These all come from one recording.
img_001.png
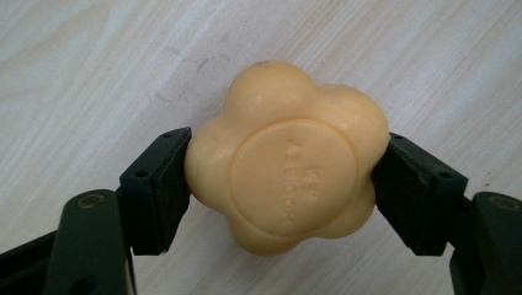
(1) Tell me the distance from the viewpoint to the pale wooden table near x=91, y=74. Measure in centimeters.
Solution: ~13.6 cm.
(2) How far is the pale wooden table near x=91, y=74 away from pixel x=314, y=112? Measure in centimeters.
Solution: ~12.1 cm.
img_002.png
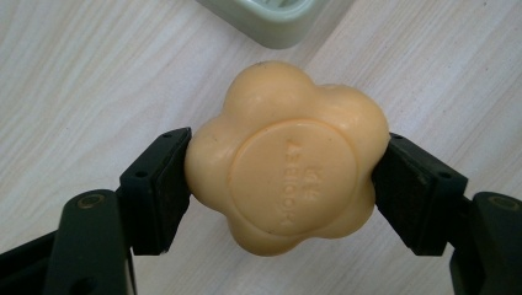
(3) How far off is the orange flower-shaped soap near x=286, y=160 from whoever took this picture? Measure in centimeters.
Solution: ~7.6 cm.
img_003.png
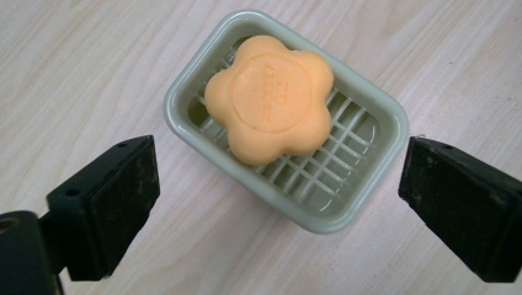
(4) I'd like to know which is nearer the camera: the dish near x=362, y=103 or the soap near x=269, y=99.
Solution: The soap.
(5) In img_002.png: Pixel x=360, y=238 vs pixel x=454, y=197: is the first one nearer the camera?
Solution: No.
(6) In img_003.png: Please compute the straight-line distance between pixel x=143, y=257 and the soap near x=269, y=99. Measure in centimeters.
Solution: ~13.1 cm.
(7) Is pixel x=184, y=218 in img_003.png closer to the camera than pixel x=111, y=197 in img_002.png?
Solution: No.
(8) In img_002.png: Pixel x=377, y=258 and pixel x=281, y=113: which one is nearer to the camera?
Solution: Pixel x=281, y=113.
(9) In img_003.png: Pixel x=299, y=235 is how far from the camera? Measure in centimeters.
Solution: ~16.8 cm.
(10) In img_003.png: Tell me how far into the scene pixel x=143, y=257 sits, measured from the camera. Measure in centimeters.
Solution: ~17.0 cm.
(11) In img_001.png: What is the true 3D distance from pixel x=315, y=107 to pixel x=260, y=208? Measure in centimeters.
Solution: ~3.3 cm.
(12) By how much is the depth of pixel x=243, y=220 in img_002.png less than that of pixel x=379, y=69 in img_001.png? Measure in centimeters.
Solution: 5.6 cm.
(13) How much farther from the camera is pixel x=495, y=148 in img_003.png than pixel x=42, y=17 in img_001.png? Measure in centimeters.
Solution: 3.2 cm.
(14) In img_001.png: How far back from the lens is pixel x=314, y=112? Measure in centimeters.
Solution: ~7.6 cm.
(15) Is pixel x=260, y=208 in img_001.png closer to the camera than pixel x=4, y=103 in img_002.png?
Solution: Yes.
